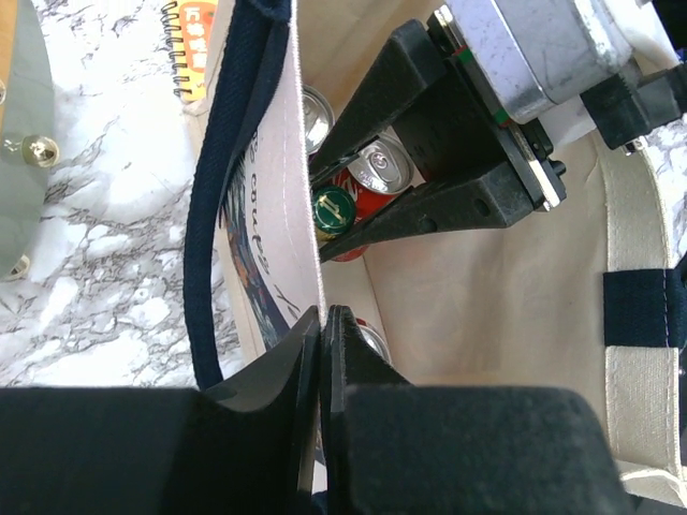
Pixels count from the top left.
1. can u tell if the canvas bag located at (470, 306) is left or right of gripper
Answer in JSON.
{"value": "right"}
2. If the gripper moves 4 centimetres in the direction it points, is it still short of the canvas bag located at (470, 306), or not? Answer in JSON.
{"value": true}
